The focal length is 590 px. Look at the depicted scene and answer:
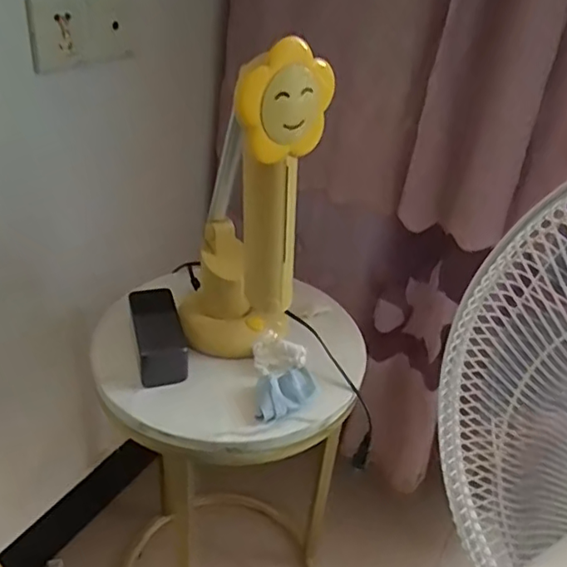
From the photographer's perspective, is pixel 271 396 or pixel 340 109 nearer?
pixel 271 396

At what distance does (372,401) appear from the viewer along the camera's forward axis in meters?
1.028

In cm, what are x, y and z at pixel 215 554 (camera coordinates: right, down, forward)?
(-11.9, 47.8, 104.2)

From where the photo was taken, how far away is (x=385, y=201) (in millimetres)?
938

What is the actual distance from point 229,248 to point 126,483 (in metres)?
0.610

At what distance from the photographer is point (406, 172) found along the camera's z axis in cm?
91.7

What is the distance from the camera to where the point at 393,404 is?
104.1 centimetres

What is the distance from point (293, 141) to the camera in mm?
571

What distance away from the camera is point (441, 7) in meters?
0.832

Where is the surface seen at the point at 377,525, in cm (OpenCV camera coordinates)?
(16.5, 42.8, 104.5)

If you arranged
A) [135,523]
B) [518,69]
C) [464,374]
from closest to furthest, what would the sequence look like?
[464,374]
[518,69]
[135,523]

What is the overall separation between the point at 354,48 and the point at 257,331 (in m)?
0.423

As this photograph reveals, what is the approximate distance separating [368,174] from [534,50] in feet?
0.915

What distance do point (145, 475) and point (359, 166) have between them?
67.9cm

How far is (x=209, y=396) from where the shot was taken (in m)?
0.660

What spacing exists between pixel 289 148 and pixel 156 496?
0.769 metres

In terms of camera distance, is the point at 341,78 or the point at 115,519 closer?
the point at 341,78

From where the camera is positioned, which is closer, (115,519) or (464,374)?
(464,374)

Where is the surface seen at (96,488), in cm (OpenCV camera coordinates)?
(-32.8, 36.1, 104.1)

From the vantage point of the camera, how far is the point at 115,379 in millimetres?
637

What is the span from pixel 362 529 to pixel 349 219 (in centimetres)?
54.9

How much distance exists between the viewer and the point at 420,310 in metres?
1.007

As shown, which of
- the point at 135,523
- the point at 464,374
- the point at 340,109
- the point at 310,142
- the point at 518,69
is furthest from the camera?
the point at 135,523
